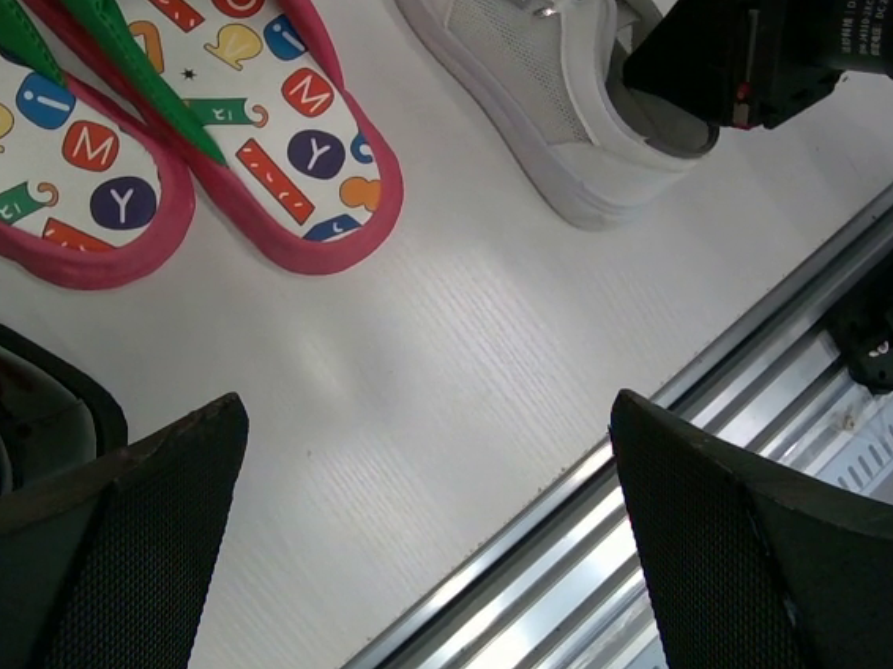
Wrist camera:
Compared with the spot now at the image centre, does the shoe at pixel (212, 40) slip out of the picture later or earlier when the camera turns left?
Later.

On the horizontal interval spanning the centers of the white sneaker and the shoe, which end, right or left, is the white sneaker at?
Right.

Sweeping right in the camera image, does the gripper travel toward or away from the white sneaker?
Toward.

